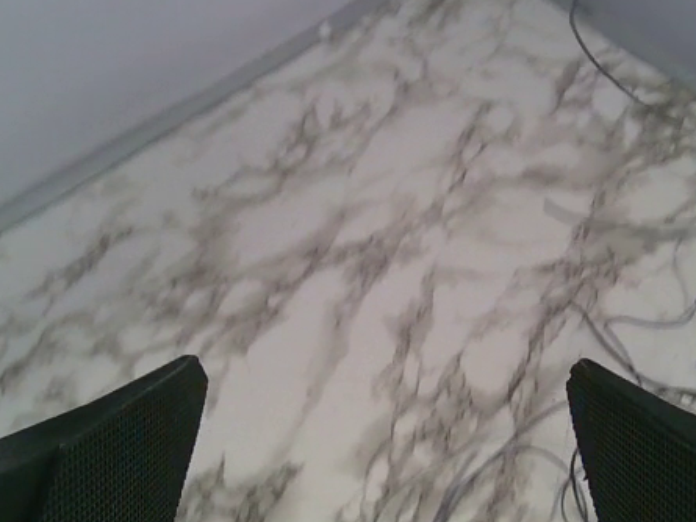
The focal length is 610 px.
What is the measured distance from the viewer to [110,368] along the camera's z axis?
0.480 meters

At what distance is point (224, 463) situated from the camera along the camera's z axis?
443 millimetres

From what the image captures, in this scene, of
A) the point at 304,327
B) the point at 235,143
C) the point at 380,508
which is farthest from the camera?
the point at 235,143

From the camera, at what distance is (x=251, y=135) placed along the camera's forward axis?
600mm

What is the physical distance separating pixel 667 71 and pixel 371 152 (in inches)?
13.82

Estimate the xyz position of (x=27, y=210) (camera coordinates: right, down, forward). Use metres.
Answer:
(-0.279, -0.044, 0.557)

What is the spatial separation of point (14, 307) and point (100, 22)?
24.1cm

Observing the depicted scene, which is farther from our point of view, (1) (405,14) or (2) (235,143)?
(1) (405,14)

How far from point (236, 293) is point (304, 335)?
0.223ft

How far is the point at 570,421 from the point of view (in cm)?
45.7

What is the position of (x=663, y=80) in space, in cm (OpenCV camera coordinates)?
(34.4, -19.7, 65.0)

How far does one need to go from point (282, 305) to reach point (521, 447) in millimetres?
220

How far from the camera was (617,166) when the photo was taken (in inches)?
23.15

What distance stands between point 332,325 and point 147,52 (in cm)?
30.3

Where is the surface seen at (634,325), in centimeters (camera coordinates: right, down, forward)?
(24.2, 5.5, 49.9)

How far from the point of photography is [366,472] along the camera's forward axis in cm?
43.9

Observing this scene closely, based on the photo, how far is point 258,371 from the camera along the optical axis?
18.84 inches

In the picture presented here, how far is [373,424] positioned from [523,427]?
11.5 cm

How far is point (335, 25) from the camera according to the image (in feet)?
2.263

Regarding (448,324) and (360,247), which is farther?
(360,247)

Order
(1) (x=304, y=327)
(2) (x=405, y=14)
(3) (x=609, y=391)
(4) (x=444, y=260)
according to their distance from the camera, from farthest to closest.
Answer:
(2) (x=405, y=14)
(4) (x=444, y=260)
(1) (x=304, y=327)
(3) (x=609, y=391)

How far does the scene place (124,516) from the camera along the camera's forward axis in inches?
4.20

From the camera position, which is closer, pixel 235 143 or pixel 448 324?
pixel 448 324
